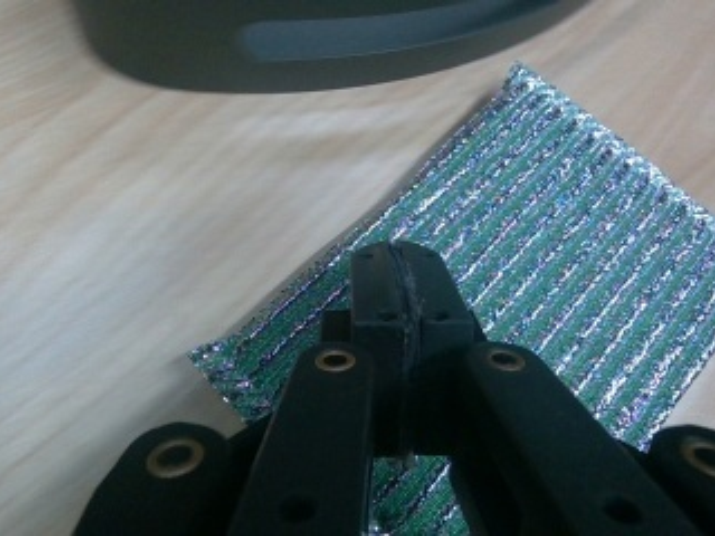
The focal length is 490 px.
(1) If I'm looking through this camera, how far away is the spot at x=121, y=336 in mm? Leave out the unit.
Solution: 115
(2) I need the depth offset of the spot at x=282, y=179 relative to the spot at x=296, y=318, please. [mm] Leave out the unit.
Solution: 33
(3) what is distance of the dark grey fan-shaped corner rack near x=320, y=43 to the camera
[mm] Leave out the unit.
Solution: 135
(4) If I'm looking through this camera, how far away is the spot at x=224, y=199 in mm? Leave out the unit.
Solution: 131
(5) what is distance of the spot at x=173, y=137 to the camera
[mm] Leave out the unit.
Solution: 135
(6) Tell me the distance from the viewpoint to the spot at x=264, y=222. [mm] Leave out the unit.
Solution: 131
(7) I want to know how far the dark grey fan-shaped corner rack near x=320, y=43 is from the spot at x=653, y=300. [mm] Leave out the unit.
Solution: 113
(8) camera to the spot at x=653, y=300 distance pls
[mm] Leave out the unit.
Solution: 128
